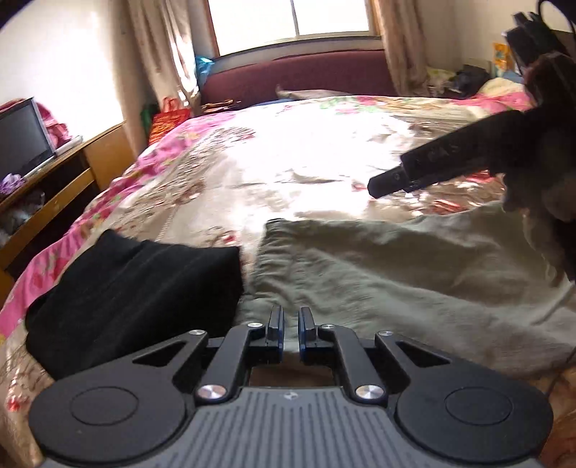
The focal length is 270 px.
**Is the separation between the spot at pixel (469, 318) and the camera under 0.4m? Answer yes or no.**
yes

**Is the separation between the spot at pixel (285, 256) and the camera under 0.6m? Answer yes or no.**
yes

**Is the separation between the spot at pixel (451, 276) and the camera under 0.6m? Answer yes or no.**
yes

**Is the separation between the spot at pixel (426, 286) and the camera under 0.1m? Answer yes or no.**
no

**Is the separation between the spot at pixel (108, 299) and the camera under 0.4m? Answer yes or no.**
yes

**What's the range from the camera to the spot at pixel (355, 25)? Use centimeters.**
170.4cm

